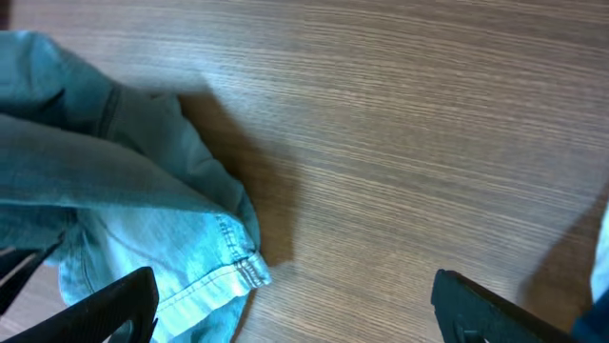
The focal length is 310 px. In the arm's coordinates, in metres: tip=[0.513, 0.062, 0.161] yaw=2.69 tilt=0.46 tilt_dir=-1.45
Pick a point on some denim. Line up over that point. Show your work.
Denim: at (115, 180)
Going straight down, the gripper lands at: (354, 203)
Gap right in the image: about -0.147 m
Gap up in the image: about 0.022 m
Image right, in the arm's axes = (cos(yaw), sin(yaw)) = (cos(2.69), sin(2.69)) = (-0.900, 0.436)
Image up, in the arm's axes = (-sin(yaw), cos(yaw)) = (-0.436, -0.900)
Move = gap right * image right + gap up * image up = -0.147 * (-0.900, 0.436) + 0.022 * (-0.436, -0.900) = (0.123, -0.084) m
Target = tip + move = (0.513, 0.062) + (0.123, -0.084) = (0.636, -0.022) m
Distance to move = sqrt(0.123^2 + (-0.084)^2) = 0.149 m
Lined up before moving (within 0.02 m)? 0.149 >= 0.02, so no
